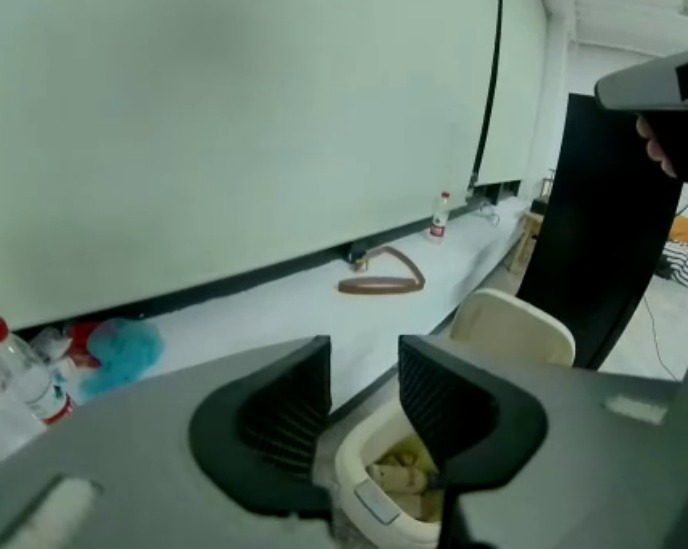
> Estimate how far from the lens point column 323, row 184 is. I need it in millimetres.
550 mm
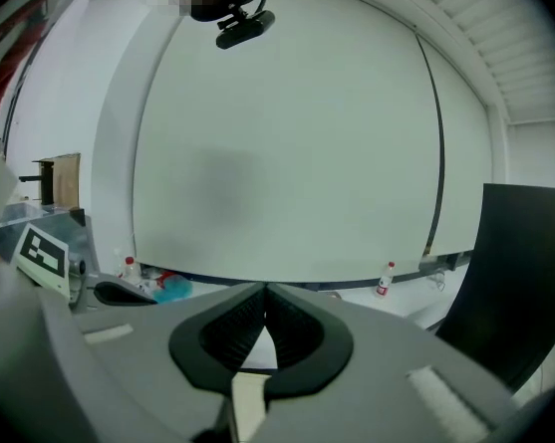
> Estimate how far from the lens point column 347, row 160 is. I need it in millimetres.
593 mm
